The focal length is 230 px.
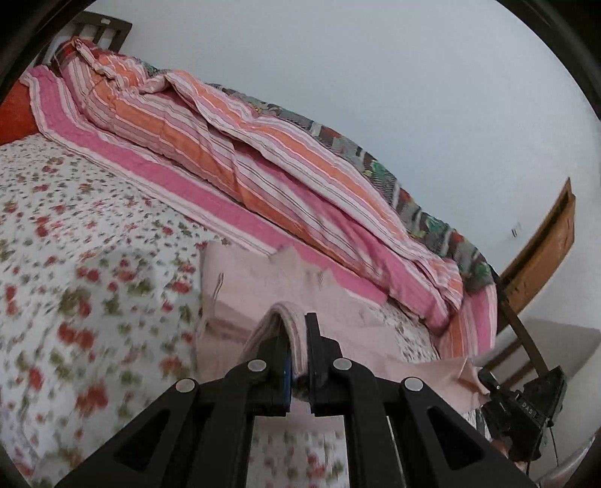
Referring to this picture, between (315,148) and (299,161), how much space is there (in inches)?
2.98

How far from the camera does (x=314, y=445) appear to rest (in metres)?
0.20

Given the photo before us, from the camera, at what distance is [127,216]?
0.27 m

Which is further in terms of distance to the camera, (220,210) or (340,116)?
(340,116)

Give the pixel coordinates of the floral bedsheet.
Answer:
(75,233)

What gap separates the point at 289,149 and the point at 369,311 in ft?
1.32

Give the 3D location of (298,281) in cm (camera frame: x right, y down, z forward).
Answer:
(0.3, 3.8, 41.8)

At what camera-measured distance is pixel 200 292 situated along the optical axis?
0.28 meters

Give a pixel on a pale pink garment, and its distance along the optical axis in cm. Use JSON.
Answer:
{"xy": [259, 285], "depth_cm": 33.9}

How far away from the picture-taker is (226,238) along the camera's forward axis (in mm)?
398

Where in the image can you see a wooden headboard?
(101, 29)

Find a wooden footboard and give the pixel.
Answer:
(541, 247)

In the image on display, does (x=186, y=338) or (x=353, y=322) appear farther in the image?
(x=353, y=322)

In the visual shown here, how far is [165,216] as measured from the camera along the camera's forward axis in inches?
13.04

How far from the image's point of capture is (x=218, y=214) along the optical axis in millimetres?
421

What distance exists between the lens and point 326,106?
57.9 centimetres

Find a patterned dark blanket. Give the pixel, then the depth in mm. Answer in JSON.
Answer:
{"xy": [397, 195], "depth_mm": 638}

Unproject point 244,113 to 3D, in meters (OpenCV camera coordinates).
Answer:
(-0.118, -0.332, 0.436)

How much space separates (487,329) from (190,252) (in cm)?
85.0

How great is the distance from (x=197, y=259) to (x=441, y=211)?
2.643 ft

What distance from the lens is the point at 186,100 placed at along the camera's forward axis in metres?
0.35

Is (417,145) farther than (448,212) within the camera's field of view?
No
